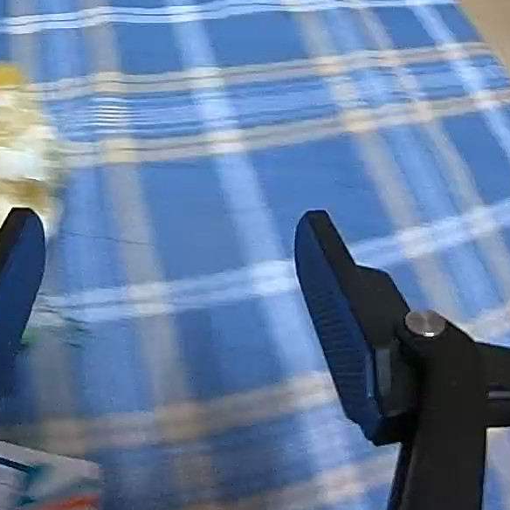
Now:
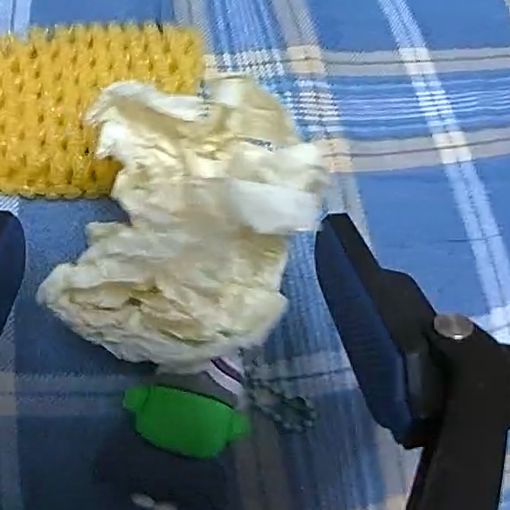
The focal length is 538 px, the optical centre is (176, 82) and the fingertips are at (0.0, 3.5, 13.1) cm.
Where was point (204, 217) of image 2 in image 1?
out of view
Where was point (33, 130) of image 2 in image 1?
out of view
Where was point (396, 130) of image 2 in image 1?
[175, 130]
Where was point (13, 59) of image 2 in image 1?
out of view
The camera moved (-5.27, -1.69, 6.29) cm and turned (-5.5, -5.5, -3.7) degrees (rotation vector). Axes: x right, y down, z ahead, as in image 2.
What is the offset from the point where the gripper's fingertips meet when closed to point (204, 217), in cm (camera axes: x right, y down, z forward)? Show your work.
Same point in image 1: out of view, so can't triangulate
Depth ≈ 10.5 cm
Right of the camera = (x - centre x) * depth / focal length = (204 - 176) * 10.5 / 538 = 0.5 cm
Down from the camera = (y - centre y) * depth / focal length = (217 - 82) * 10.5 / 538 = 2.6 cm
Offset = (right, down, depth) - fingertips = (0.5, 2.6, 10.5) - (0.0, 3.5, 13.1) = (0.5, -0.9, -2.6) cm
Between the fingers? maybe
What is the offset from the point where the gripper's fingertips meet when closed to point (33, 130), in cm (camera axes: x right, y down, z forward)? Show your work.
Same point in image 1: out of view, so can't triangulate
Depth ≈ 14.9 cm
Right of the camera ≈ -4.1 cm
Down from the camera ≈ 1.4 cm
Offset = (right, down, depth) - fingertips = (-4.1, 1.4, 14.9) - (0.0, 3.5, 13.1) = (-4.1, -2.1, 1.8) cm
Between the fingers? no
